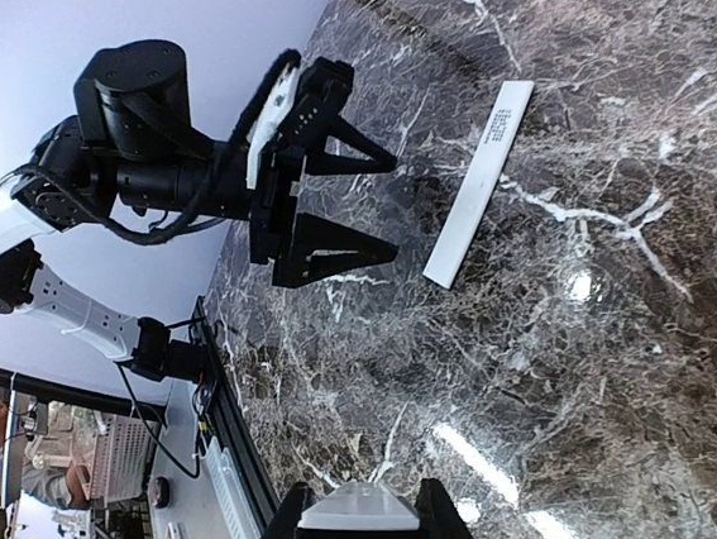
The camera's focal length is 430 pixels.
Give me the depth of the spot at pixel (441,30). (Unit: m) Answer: The camera is 0.372 m from the spot at pixel (441,30).
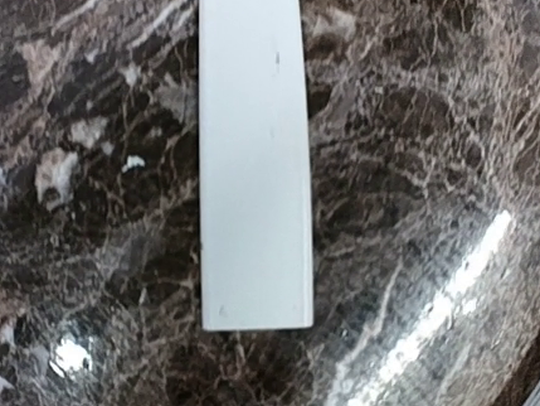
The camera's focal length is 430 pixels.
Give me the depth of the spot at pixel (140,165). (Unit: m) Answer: The camera is 0.111 m from the spot at pixel (140,165).
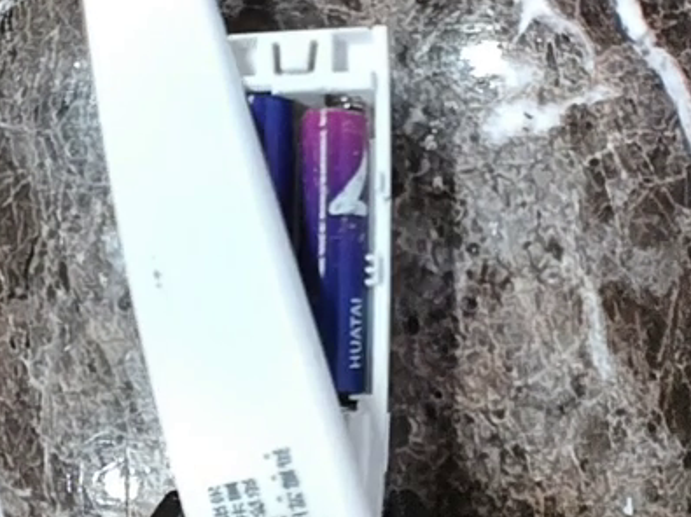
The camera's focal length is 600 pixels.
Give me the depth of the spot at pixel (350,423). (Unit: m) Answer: The camera is 0.084 m from the spot at pixel (350,423).
